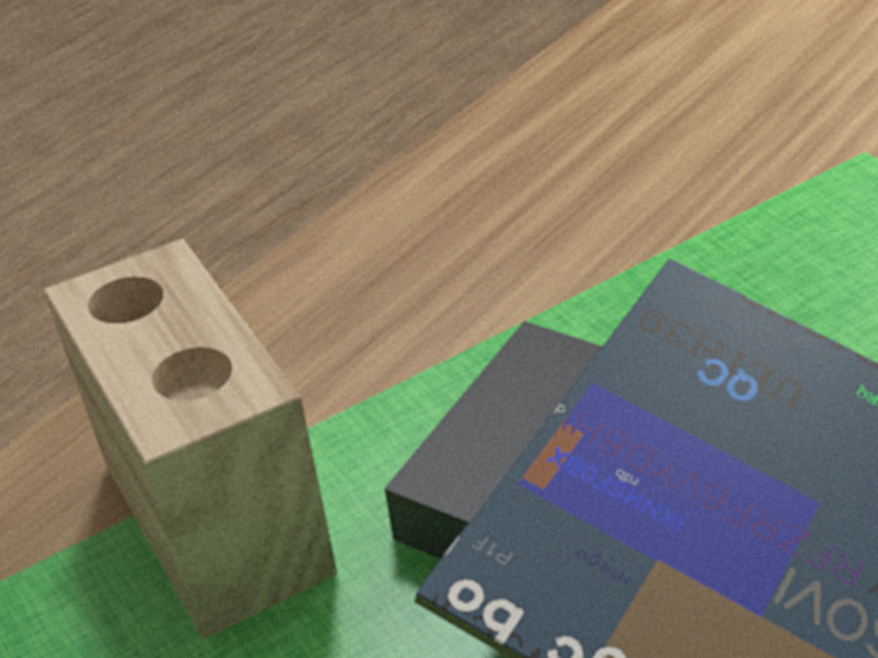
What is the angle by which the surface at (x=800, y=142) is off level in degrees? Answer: 0
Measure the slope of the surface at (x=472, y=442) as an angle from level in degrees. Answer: 0
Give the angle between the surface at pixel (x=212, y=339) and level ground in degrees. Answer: 2
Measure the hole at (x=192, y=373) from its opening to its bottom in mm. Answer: 9
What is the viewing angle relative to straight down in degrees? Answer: 50
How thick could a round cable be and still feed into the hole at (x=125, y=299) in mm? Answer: 21
